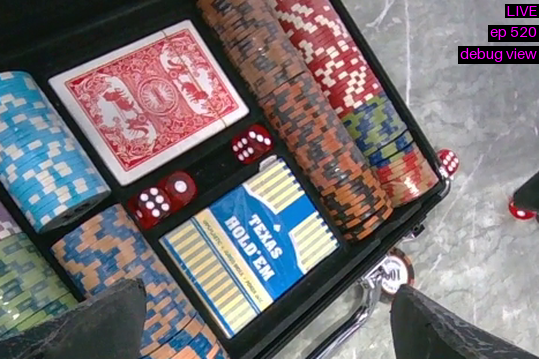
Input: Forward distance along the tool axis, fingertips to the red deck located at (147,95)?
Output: The approach-axis offset between the TCP and the red deck located at (147,95) is 14.8 centimeters.
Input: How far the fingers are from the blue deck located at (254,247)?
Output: Distance from the fingertips to the blue deck located at (254,247): 13.5 centimeters.
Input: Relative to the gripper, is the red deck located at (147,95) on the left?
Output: Yes.
